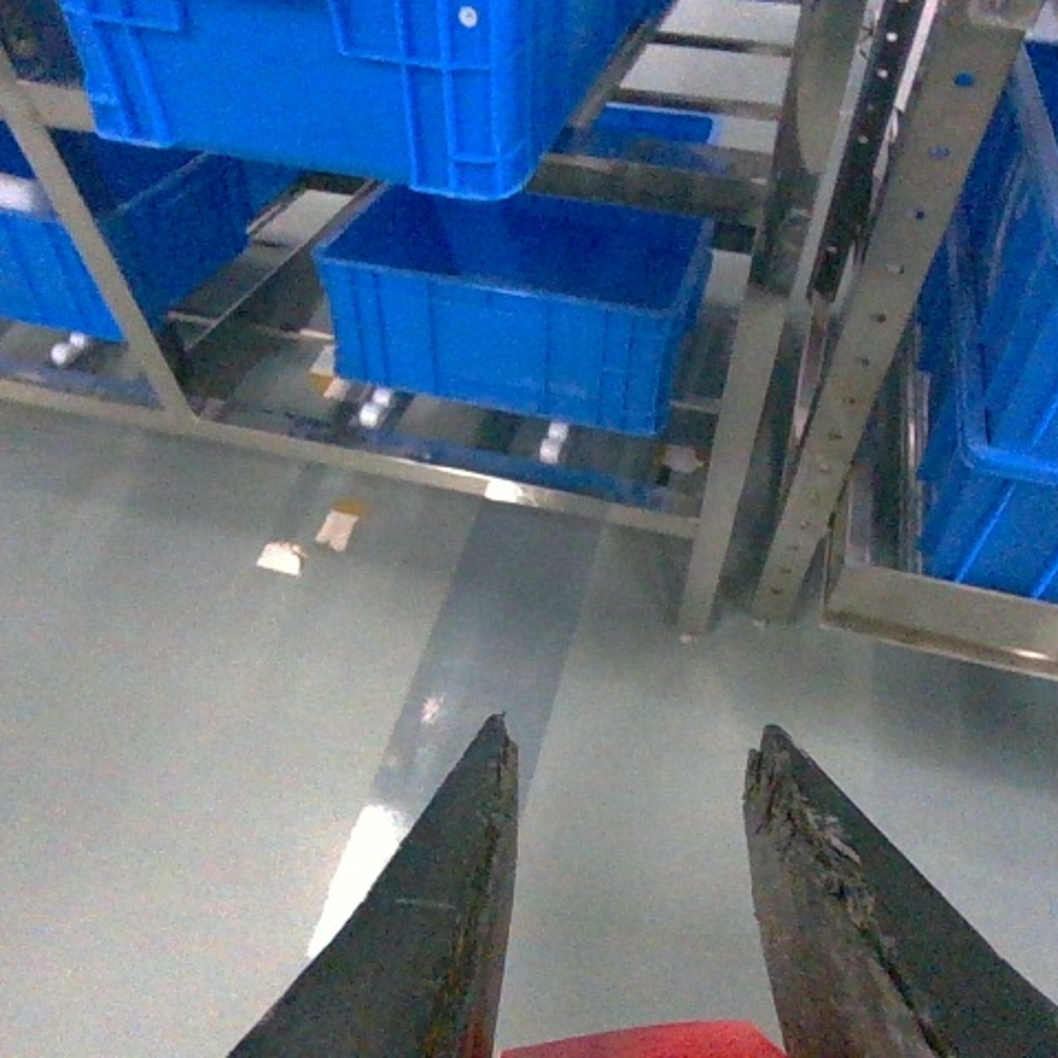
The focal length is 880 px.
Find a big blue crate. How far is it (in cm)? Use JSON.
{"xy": [527, 303], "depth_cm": 94.7}
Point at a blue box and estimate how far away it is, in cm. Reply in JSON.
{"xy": [444, 98], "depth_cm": 52.0}
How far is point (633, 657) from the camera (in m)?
1.153
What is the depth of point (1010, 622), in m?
0.804
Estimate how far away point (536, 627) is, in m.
1.181
